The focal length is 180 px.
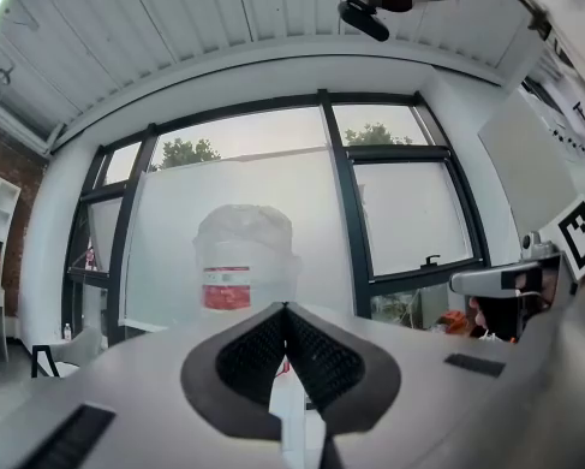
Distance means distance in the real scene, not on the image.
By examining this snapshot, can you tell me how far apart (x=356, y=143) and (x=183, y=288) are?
1.570 meters

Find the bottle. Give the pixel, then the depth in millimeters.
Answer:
(243, 260), 406 millimeters

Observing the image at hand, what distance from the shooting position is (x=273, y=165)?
118.4 centimetres

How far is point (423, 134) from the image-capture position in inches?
48.51

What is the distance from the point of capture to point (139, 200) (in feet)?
3.975

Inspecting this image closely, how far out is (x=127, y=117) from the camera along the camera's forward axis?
1.172m

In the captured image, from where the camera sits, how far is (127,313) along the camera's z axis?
100.8cm

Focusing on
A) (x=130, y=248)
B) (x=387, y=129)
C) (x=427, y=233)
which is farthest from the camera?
(x=387, y=129)

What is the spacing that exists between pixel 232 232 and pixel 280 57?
145.8cm

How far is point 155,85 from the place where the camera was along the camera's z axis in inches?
39.85

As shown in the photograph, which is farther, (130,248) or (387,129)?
(387,129)

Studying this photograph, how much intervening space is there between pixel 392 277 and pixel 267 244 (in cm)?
80.0

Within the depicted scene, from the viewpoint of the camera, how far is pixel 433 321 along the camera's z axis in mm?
966

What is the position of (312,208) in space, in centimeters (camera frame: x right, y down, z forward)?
(12.6, -15.7, 109.4)

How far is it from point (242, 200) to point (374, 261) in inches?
35.02

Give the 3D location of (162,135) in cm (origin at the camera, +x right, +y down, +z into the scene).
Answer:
(-129.6, -97.2, 139.6)

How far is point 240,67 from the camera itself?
3.393 ft

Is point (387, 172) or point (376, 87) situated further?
point (376, 87)
